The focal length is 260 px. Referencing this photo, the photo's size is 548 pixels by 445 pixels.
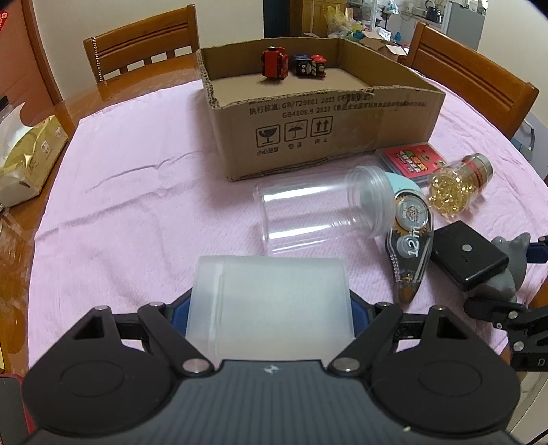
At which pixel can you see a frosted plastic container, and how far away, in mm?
[270, 301], 117 mm

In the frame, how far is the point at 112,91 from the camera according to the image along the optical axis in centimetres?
40.3

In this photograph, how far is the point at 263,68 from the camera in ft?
1.039

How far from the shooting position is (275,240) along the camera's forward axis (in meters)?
0.188

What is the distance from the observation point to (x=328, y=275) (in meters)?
0.125

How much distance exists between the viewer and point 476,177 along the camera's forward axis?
17.5cm

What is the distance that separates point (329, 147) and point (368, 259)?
0.109m

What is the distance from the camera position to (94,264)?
0.574 ft

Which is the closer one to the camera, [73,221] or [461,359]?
[461,359]

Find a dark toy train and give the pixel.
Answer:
(309,67)

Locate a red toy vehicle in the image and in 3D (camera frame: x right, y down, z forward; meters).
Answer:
(274, 64), at (0.005, -0.236, 0.307)

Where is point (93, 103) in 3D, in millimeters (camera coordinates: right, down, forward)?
(-362, -258, 378)

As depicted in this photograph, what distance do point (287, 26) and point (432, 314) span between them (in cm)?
434.9

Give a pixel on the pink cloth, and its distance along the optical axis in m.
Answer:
(136,191), 0.220 m

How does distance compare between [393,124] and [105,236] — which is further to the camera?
[393,124]

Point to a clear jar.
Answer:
[322, 212]

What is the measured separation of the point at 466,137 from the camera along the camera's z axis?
0.281 metres

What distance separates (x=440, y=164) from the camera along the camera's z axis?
0.230 m

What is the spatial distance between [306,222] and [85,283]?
0.186m

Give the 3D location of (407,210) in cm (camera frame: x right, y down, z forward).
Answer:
(10.0, -1.4, 16.8)

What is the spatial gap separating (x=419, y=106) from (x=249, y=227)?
212 mm

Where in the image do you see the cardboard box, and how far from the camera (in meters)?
[329,137], 0.213 meters

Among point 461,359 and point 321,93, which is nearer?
point 461,359
